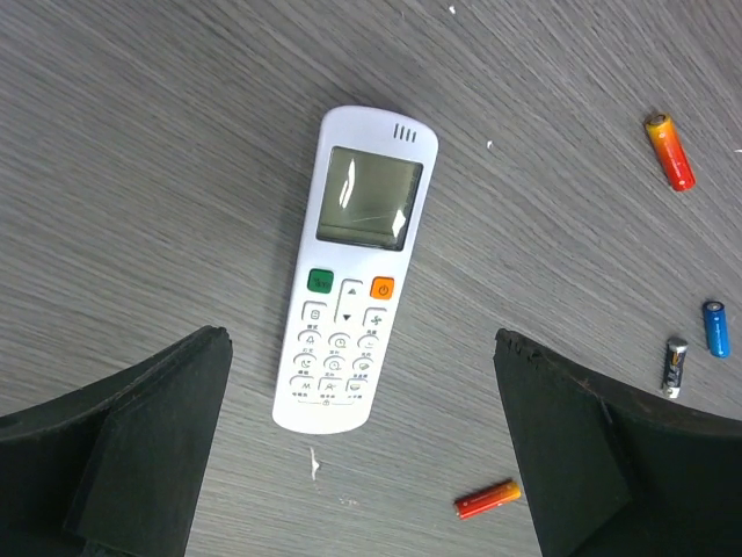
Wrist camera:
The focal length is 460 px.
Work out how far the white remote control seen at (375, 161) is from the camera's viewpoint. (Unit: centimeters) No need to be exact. Approximately 17 cm.
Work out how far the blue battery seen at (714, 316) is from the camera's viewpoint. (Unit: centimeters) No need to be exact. Approximately 27 cm.
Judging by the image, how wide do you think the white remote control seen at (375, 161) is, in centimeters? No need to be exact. Best guess: 4 cm.
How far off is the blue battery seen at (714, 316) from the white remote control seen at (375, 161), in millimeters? About 241 mm, straight-line.
